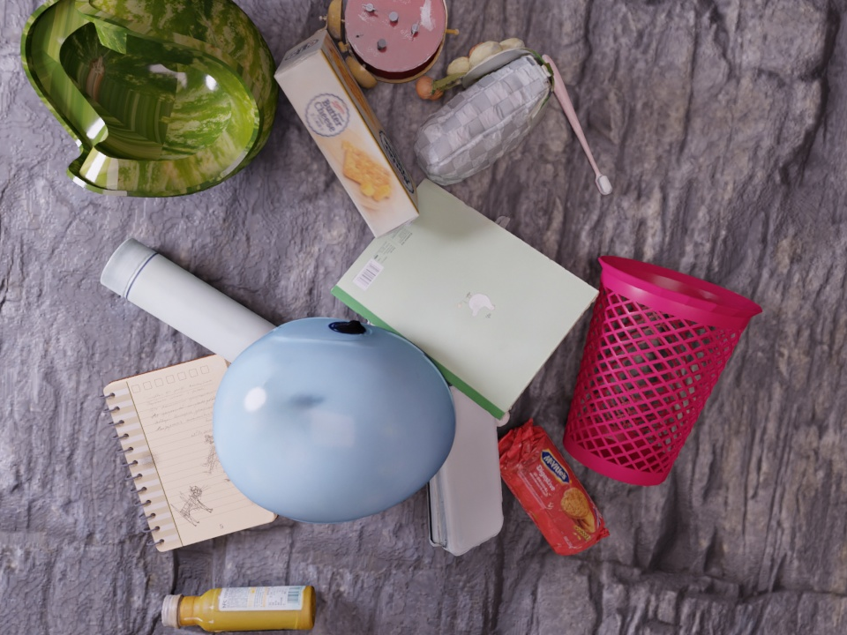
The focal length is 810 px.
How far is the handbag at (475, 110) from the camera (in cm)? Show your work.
Edge pixels: (536, 53), (431, 180)
Physical size parallel to the image plane ≈ 18.6 cm
Size in the image = √((536 - 431)² + (180 - 53)²) = 165 px
Distance = focal length · physical size / size in the image = 810 · 18.6 / 165 = 91.3 cm
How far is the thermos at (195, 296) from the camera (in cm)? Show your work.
Edge pixels: (110, 256), (253, 343)
Physical size parallel to the image plane ≈ 19.8 cm
Size in the image = √((253 - 110)² + (343 - 256)²) = 167 px
Distance = focal length · physical size / size in the image = 810 · 19.8 / 167 = 96.0 cm
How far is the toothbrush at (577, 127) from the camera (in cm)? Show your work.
Edge pixels: (543, 54), (607, 194)
Physical size parallel to the image plane ≈ 18.3 cm
Size in the image = √((607 - 543)² + (194 - 54)²) = 154 px
Distance = focal length · physical size / size in the image = 810 · 18.3 / 154 = 96.3 cm
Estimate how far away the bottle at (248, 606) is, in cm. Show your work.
Edge pixels: (161, 610), (315, 607)
Physical size parallel to the image plane ≈ 19.4 cm
Size in the image = √((315 - 161)² + (610 - 607)²) = 154 px
Distance = focal length · physical size / size in the image = 810 · 19.4 / 154 = 102.0 cm
